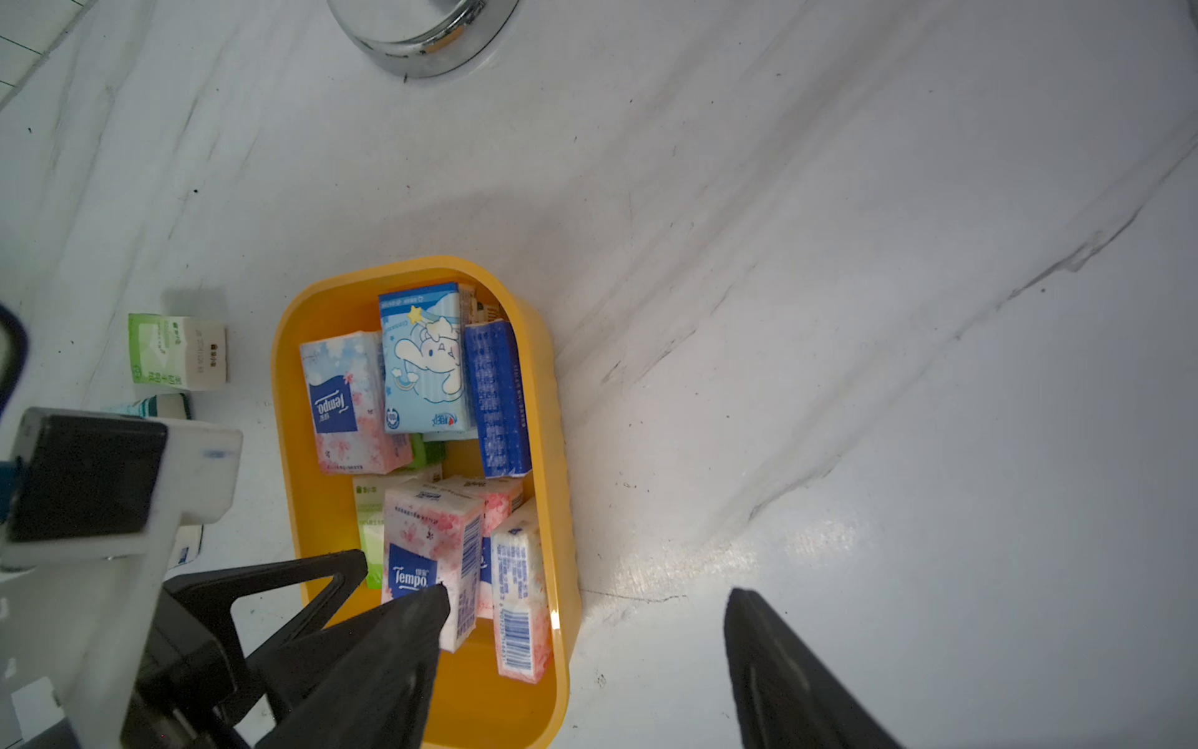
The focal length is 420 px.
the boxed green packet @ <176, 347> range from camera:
31.5 cm
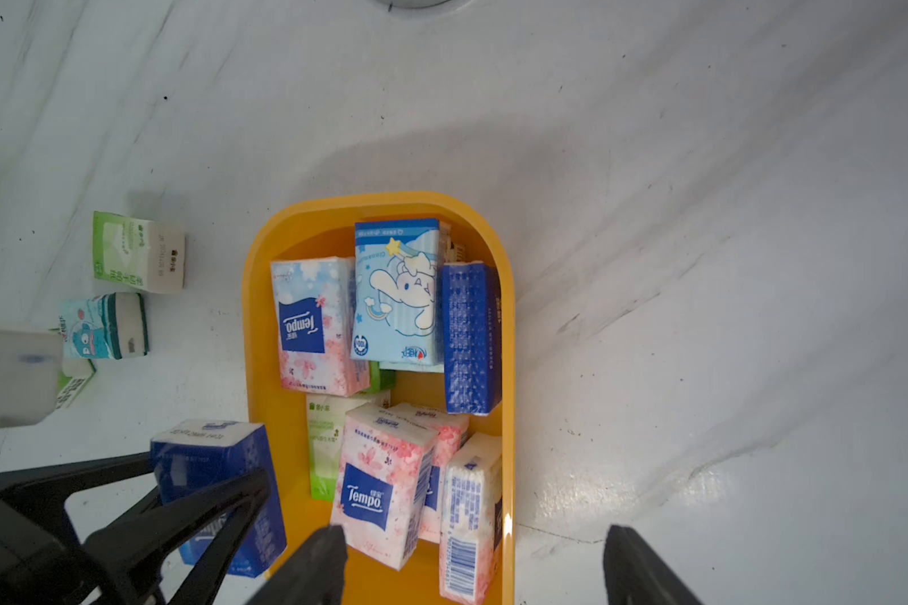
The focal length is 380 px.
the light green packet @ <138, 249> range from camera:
29.9 cm
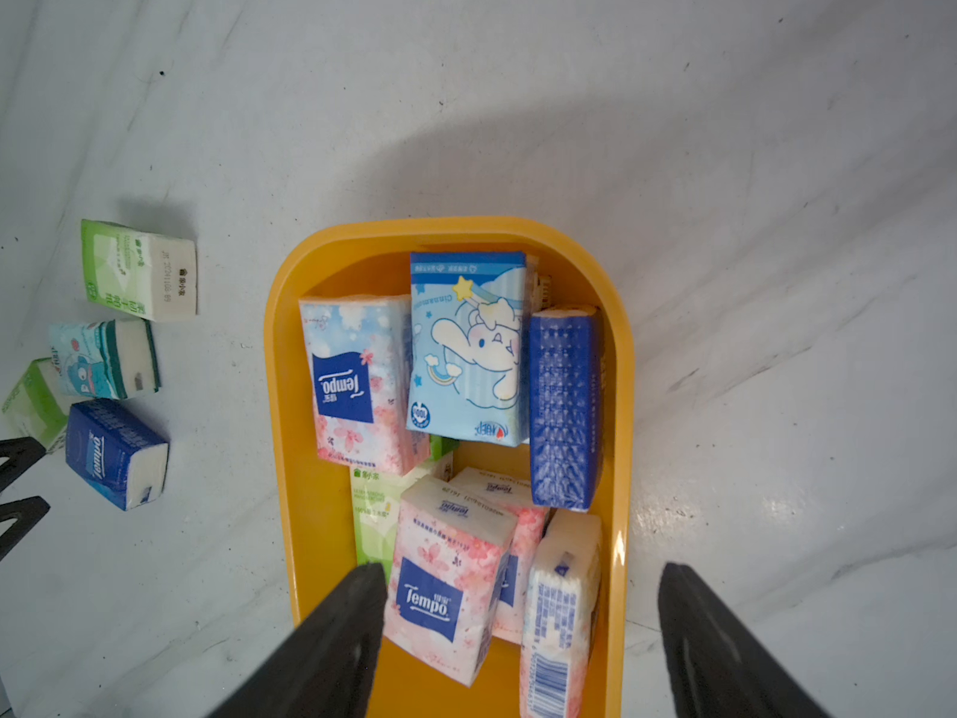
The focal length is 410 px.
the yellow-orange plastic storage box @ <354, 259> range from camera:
17.8 cm
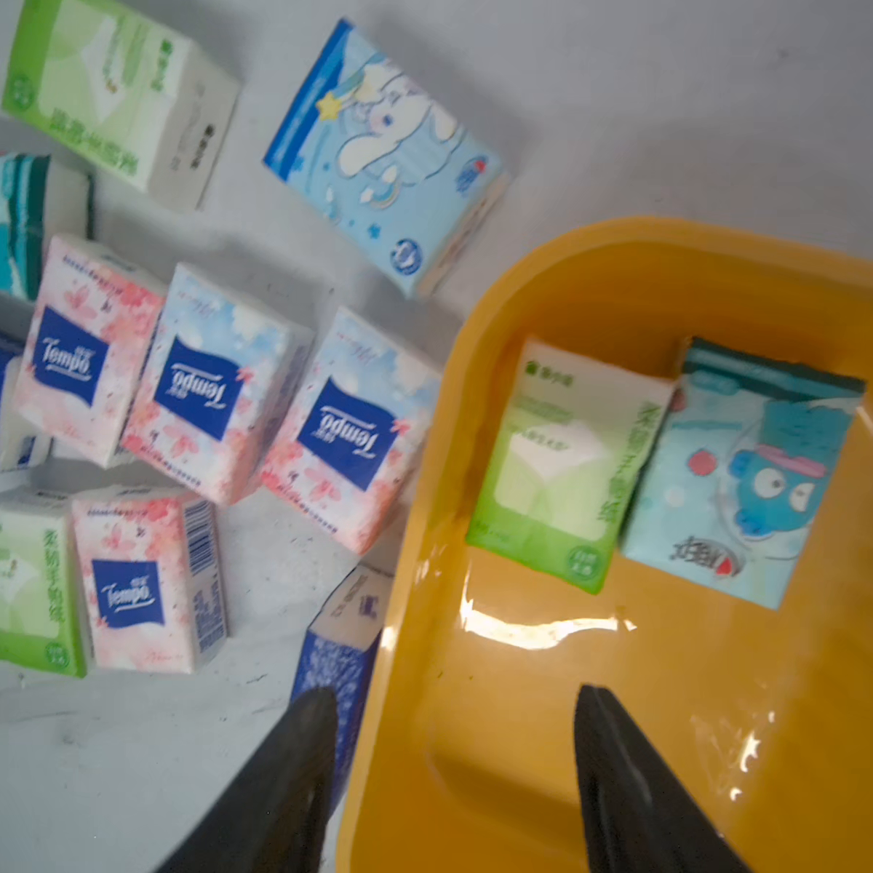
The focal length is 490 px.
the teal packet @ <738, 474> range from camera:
15.5 cm
